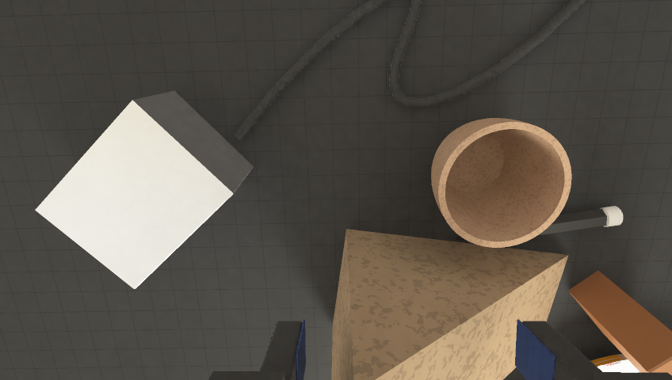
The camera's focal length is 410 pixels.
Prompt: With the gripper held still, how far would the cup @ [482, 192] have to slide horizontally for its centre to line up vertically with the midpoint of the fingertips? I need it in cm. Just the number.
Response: 7.2

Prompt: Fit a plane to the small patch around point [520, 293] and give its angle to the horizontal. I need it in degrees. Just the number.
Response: 43

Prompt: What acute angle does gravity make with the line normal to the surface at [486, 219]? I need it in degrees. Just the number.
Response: 80

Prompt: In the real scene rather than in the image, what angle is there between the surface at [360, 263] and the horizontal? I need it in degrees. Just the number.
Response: 90

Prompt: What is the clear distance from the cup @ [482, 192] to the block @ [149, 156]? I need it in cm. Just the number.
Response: 9.1

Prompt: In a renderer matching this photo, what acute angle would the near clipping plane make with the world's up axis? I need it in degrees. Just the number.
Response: 72

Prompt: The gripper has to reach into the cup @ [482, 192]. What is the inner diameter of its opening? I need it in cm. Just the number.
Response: 5.2

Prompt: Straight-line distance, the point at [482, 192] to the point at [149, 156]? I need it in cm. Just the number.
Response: 16.9

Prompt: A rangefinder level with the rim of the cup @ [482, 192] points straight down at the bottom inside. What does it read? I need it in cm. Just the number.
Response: 4.5

